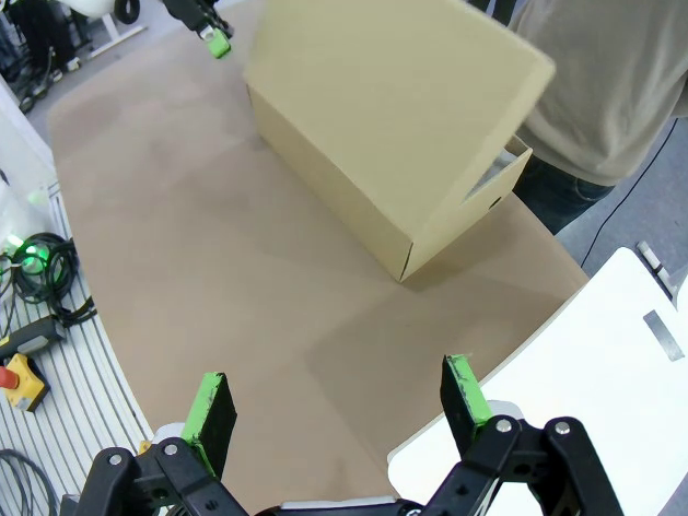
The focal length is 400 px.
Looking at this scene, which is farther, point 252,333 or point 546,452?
point 252,333

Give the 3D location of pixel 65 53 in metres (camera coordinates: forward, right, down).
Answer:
(1.768, -1.687, -1.273)

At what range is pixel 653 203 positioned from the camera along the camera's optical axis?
1103 mm

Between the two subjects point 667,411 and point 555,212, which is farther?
point 555,212

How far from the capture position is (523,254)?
1.567 feet

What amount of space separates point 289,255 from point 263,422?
0.732 feet

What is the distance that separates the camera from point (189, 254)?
1.853ft

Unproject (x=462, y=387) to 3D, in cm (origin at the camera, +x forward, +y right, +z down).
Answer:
(11.5, 3.7, 4.0)

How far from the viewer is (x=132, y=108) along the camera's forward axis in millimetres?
718

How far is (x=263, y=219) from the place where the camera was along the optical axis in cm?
57.7

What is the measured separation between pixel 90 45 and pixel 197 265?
8.104 ft

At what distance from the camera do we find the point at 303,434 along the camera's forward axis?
0.41m

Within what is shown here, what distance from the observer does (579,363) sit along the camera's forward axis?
1.003 feet

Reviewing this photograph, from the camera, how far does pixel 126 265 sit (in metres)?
0.56

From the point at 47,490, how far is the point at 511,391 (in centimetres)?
76.6

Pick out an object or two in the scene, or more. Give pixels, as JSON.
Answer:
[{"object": "box", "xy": [331, 183]}]

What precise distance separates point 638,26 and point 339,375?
56.1cm

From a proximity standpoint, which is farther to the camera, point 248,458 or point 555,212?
point 555,212
